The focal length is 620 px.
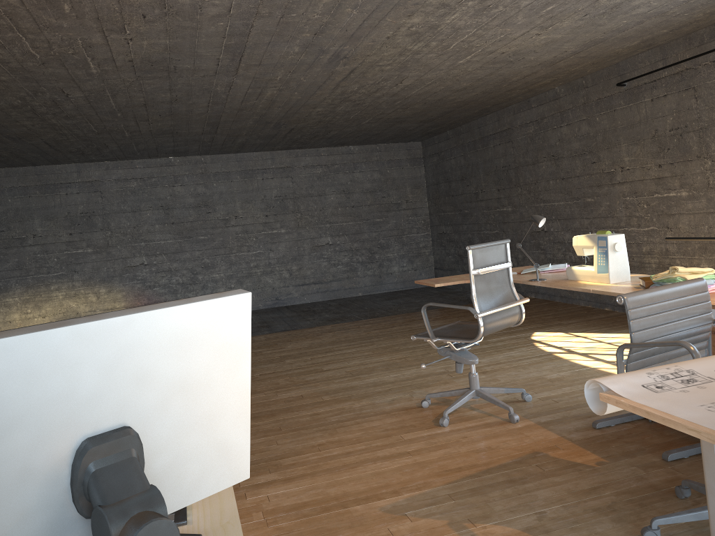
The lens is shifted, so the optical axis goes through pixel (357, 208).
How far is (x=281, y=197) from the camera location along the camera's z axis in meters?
10.3

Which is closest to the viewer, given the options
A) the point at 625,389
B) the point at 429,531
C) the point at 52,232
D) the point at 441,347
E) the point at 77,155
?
the point at 625,389

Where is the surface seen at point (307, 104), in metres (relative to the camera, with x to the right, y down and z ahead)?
(-0.54, -1.12, 6.64)

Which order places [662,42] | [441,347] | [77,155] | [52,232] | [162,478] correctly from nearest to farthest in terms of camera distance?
1. [162,478]
2. [441,347]
3. [662,42]
4. [77,155]
5. [52,232]

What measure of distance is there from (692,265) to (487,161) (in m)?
3.75

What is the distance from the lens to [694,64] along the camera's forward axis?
17.1ft

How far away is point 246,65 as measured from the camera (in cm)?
484

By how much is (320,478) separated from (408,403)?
117cm

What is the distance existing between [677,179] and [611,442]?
10.7 ft

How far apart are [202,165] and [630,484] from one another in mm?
8467

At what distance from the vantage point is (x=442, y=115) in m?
8.32

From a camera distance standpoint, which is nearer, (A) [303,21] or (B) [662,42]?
(A) [303,21]

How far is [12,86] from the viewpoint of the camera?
4769 millimetres

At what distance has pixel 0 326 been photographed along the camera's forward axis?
358 inches

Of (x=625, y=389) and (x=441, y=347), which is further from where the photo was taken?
(x=441, y=347)

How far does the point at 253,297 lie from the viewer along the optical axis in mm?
10118

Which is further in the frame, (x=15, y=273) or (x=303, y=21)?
(x=15, y=273)

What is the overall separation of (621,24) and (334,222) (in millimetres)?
6518

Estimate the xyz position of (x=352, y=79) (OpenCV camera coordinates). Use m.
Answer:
(-0.05, -1.19, 5.70)

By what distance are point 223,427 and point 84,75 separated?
14.4 feet

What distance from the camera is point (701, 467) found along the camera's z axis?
8.79 ft

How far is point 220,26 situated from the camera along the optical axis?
3.87 m

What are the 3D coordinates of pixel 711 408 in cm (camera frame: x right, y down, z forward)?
(76, 43, 133)
